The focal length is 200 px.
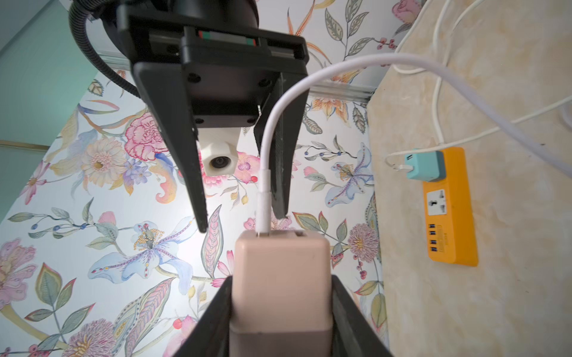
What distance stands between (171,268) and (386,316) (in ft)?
1.688

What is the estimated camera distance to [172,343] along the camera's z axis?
1.378ft

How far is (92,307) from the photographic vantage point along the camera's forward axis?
0.437 m

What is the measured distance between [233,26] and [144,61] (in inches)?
1.72

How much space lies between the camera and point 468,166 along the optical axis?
28.6cm

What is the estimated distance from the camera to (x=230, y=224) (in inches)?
20.79

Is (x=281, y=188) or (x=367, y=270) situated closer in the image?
(x=281, y=188)

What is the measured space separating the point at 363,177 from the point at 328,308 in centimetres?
57.9

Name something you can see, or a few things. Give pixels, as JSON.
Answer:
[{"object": "floppy cable plug", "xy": [263, 201]}]

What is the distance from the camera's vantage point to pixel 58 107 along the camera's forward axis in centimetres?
74.4

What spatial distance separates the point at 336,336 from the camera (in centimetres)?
8.1

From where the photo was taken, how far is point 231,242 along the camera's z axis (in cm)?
50.9

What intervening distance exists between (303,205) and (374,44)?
1.585 feet

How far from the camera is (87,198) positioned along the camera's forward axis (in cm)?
53.2

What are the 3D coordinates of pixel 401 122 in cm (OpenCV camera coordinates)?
(27.3, -11.3, 46.4)

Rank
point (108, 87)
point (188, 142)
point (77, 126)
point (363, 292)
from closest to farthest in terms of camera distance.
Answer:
point (188, 142)
point (363, 292)
point (77, 126)
point (108, 87)

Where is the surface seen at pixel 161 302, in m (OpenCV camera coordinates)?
(-0.272, 0.269, 0.448)

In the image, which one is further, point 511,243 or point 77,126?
point 77,126
